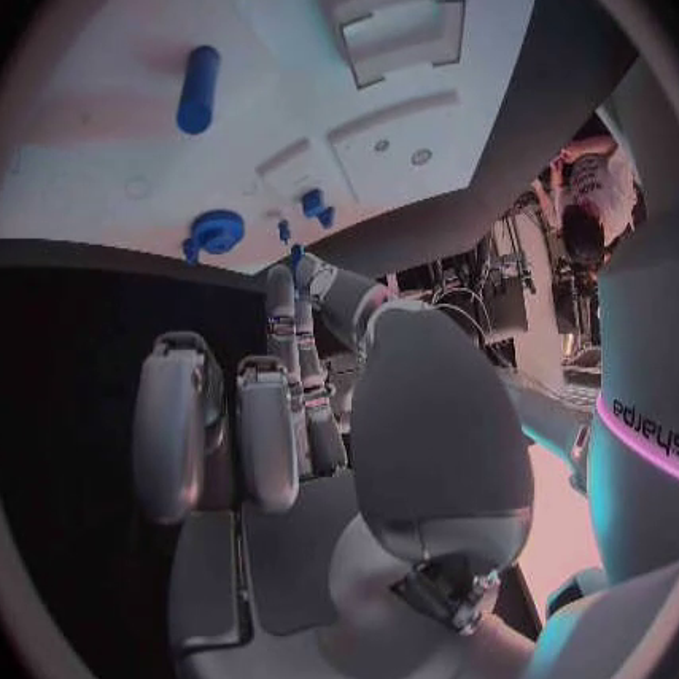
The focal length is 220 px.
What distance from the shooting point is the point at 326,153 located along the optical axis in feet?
0.54

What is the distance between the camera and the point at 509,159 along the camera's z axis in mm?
192

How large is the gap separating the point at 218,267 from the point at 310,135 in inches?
9.67

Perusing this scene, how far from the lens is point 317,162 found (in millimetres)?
173

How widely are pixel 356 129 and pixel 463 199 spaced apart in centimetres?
25.0

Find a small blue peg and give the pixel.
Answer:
[294,259]

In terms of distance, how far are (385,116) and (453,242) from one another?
48.2cm

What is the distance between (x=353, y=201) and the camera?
24.8 centimetres

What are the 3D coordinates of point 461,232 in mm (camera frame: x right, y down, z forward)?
(297, -213, 449)

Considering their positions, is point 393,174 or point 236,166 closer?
point 236,166

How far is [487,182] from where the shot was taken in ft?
0.81

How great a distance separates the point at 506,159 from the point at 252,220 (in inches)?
13.13

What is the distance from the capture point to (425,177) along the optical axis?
22.2 cm

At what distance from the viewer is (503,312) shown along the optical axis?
1.30 m

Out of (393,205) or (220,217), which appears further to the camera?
(393,205)

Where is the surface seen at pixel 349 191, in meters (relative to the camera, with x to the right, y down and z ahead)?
(0.010, -0.137, 0.226)

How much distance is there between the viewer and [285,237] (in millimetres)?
234

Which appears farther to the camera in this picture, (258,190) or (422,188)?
(422,188)
